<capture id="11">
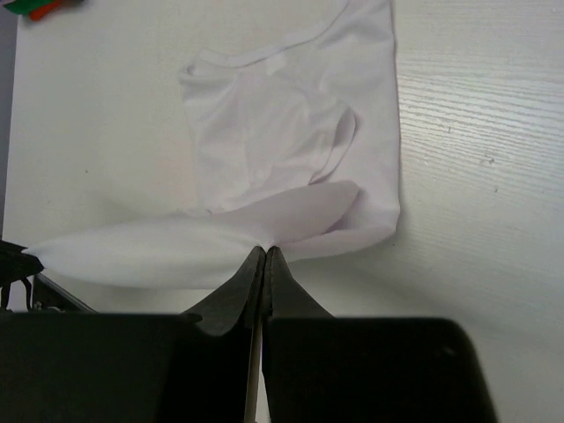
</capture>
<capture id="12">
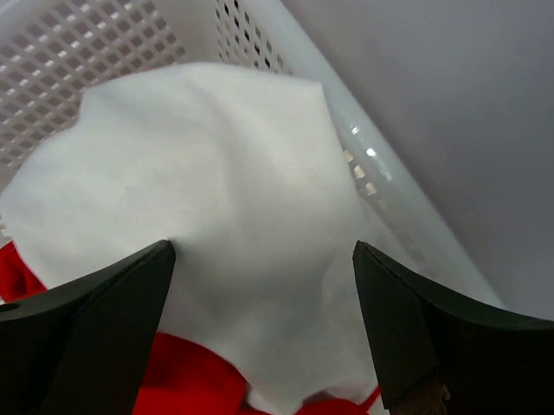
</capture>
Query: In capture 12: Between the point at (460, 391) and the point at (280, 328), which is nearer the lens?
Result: the point at (460, 391)
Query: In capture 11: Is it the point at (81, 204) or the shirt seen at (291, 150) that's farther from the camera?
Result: the point at (81, 204)
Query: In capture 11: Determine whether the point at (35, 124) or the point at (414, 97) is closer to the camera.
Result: the point at (414, 97)
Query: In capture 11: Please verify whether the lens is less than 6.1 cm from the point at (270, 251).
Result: no
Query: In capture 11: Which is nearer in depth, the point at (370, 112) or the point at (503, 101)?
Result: the point at (503, 101)
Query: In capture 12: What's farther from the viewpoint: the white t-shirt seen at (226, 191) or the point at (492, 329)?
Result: the white t-shirt seen at (226, 191)
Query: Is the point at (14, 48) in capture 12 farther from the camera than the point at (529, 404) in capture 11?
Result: no
